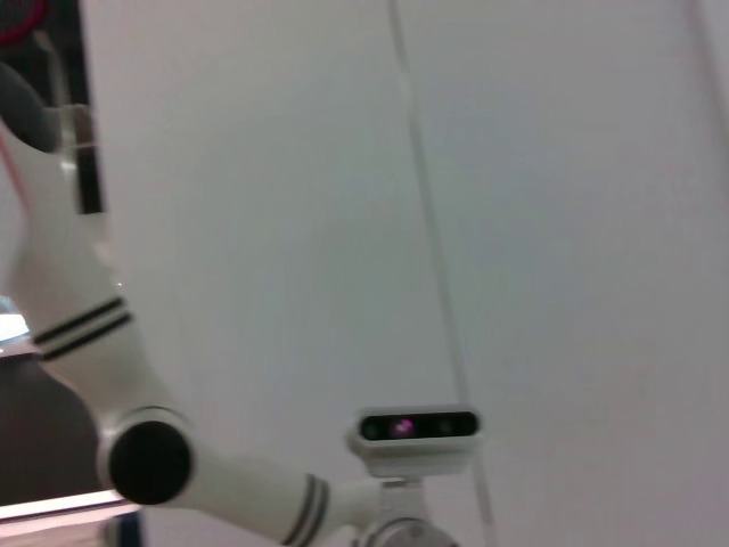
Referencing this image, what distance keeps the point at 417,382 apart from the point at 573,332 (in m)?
0.189

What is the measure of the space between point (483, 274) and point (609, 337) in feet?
0.534

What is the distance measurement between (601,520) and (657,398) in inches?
5.93

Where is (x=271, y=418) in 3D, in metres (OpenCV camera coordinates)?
(-0.107, 0.153, 0.738)

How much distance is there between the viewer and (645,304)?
0.801 m

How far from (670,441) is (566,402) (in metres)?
0.125

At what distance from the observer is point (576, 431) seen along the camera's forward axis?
0.783 m

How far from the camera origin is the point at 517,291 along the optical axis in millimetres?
786

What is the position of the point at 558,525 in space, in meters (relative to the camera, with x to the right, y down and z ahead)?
(0.207, 0.279, 0.774)

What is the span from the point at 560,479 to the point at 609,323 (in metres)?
0.185

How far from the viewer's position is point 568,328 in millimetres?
789

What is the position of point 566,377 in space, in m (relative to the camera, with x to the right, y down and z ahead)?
(0.221, 0.117, 0.788)

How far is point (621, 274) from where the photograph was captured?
2.629ft

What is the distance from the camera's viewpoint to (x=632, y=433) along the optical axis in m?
0.789

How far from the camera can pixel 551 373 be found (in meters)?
0.787

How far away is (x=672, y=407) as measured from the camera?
2.601 ft

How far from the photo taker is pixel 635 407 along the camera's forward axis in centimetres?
78.9

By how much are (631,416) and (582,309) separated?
0.132 m
